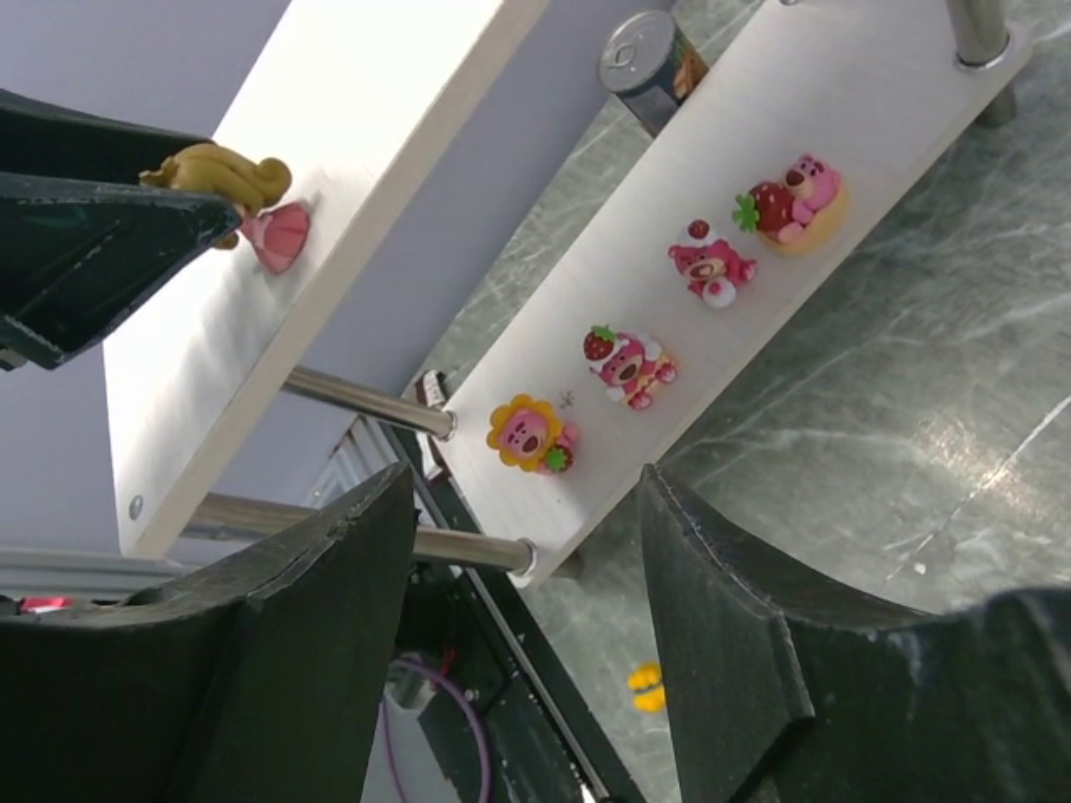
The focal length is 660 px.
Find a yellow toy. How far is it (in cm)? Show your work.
Position in the image: (645, 681)
Edge pixels: (642, 664), (650, 712)
Span in the image = √((650 - 642)² + (712 - 664)²) = 49 px
Actual span ≈ 3.2 cm
Depth = focal length · actual span / span in the image = 660 · 3.2 / 49 = 43.1 cm
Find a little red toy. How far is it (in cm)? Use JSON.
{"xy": [715, 271], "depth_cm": 43.9}
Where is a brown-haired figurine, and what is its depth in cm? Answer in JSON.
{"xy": [203, 168], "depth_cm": 24.7}
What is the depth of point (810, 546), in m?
0.449
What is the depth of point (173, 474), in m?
0.297
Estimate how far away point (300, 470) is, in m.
0.832
